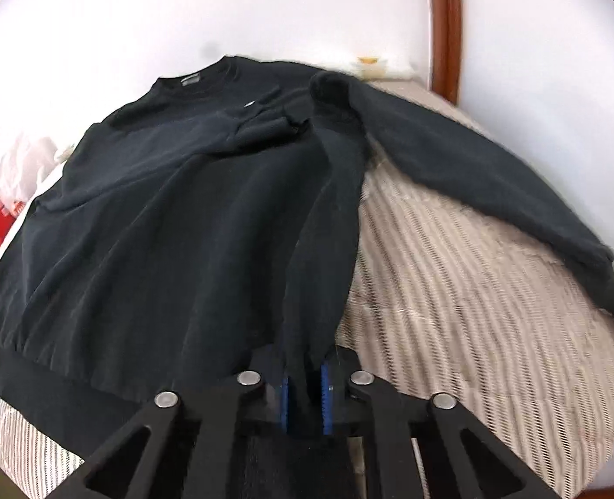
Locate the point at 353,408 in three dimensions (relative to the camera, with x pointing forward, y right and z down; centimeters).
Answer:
(6.8, 1.4, 4.6)

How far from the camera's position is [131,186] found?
214 millimetres

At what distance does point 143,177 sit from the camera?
8.84 inches

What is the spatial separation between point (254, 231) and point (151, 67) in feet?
1.914

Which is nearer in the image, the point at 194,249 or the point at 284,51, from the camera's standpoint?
the point at 194,249

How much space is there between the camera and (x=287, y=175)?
186mm

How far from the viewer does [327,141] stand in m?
0.201

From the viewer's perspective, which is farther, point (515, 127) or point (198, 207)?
point (515, 127)

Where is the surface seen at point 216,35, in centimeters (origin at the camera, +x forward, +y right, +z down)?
(41.4, -19.1, -45.6)

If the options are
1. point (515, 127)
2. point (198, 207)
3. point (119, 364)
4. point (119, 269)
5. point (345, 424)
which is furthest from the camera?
point (515, 127)

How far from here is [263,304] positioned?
13.5 centimetres

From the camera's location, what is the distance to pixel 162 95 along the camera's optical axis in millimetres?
419

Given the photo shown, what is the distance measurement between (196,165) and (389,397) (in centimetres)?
22.0

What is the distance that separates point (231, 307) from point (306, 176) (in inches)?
4.37

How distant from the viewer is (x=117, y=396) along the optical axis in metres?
0.101

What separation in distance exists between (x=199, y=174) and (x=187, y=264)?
89 millimetres

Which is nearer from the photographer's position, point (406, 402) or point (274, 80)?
point (406, 402)

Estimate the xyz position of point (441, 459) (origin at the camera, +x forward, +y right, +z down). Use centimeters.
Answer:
(4.4, 3.3, 5.1)

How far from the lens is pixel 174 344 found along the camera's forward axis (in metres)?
0.125

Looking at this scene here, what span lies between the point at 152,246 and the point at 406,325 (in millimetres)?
170

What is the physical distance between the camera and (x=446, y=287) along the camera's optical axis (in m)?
0.152

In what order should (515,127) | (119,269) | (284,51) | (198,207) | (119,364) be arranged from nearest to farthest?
1. (119,364)
2. (119,269)
3. (198,207)
4. (515,127)
5. (284,51)

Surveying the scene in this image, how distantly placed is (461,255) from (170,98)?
1.782ft
